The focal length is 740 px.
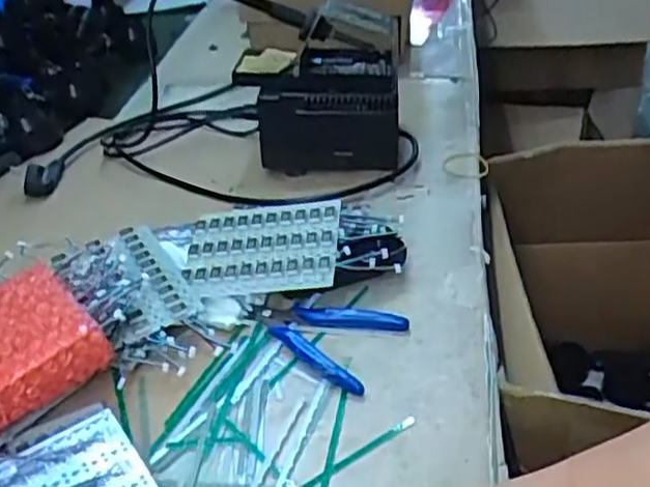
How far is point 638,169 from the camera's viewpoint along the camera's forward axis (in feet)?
2.696

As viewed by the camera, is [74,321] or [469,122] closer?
[74,321]

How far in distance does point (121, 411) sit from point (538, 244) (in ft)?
1.949

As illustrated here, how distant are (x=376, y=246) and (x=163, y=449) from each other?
0.233 metres

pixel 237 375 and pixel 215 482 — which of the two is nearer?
pixel 215 482

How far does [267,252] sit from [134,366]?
0.139 metres

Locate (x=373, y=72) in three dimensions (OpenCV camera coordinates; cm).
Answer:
(4.9, -17.2, 73.8)

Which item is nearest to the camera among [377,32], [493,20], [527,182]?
[377,32]

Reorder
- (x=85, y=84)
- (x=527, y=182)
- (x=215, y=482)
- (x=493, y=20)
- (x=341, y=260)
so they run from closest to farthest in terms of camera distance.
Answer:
(x=215, y=482), (x=341, y=260), (x=527, y=182), (x=85, y=84), (x=493, y=20)

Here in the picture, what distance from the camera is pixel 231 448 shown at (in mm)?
482

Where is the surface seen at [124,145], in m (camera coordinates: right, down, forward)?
(-0.223, -0.109, 0.823)

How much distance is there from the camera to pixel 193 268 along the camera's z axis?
0.609 meters

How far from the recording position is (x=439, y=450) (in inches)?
18.20

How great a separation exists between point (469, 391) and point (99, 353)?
253mm

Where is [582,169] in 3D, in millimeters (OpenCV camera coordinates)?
(282, -81, 802)

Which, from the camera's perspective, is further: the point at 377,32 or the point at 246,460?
the point at 377,32

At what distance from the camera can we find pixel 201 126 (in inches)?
34.52

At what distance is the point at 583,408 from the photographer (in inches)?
19.41

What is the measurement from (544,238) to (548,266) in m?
0.050

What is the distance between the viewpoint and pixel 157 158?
0.799 meters

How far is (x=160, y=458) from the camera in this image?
481mm

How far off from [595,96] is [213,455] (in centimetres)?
152.9

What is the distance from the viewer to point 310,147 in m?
0.754
